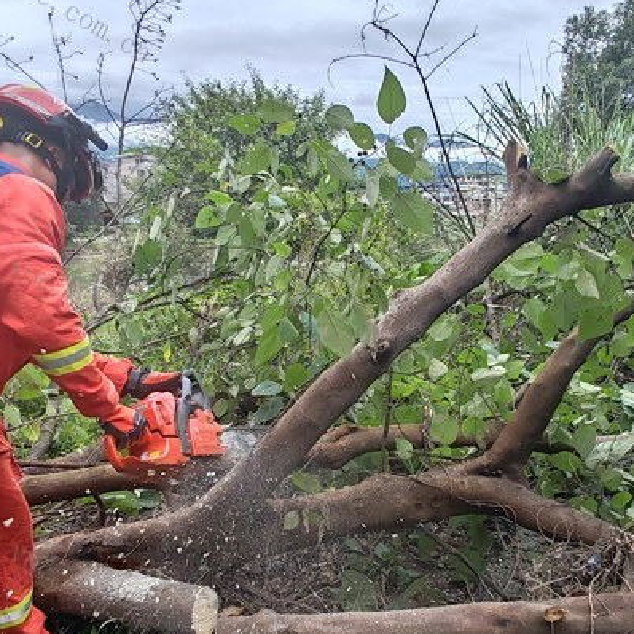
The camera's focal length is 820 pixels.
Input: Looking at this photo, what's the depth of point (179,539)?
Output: 2.00 metres.
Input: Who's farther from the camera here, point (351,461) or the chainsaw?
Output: Point (351,461).
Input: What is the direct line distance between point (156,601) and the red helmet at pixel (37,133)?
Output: 1.10 metres.
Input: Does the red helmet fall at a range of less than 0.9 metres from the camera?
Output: No.
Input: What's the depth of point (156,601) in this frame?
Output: 1.82 metres.
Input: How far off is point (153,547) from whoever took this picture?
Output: 2.00 metres.
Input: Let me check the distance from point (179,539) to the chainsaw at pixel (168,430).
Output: 0.32 metres.
